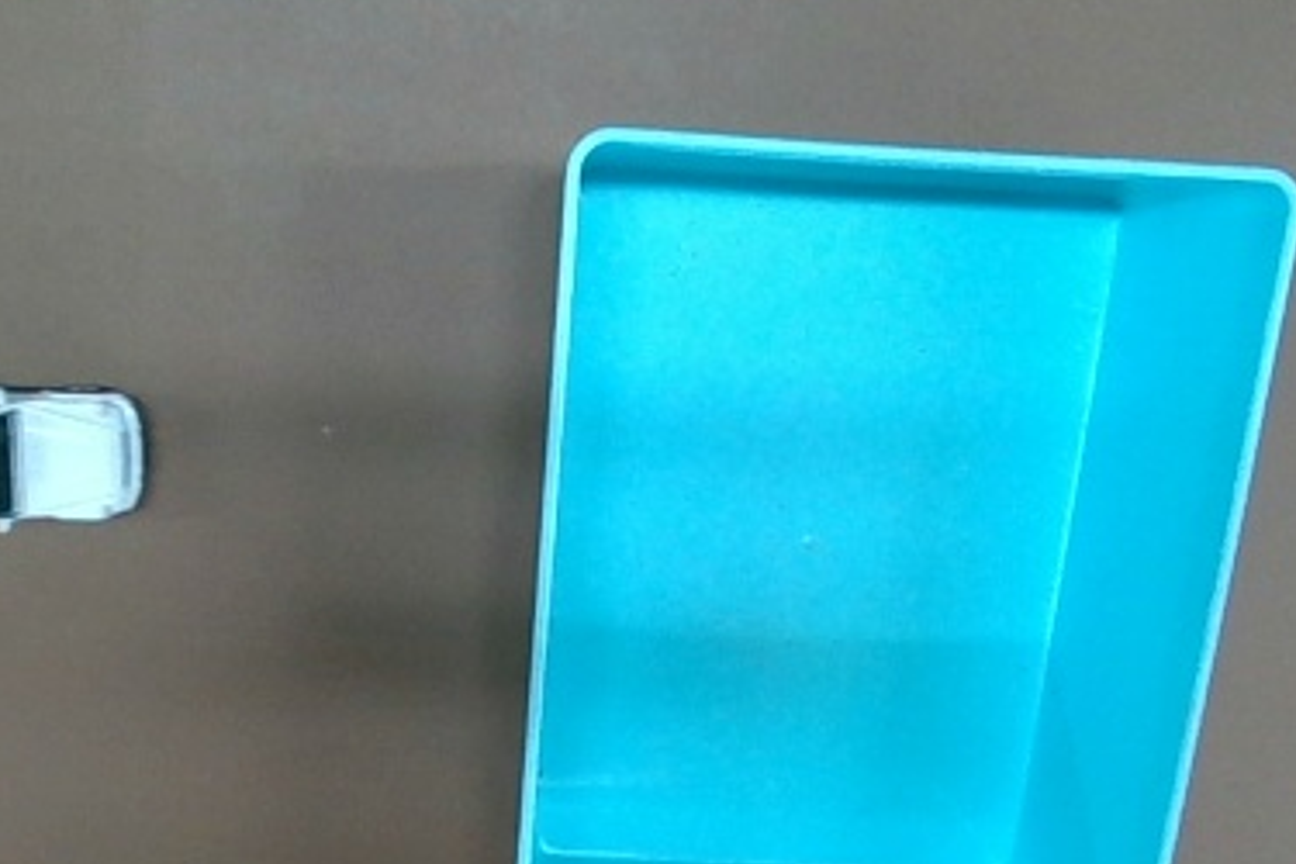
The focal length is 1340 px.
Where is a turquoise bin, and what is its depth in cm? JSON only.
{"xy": [910, 412], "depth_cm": 54.7}
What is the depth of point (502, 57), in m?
0.51
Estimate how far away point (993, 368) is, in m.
0.54
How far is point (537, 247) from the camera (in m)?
0.53
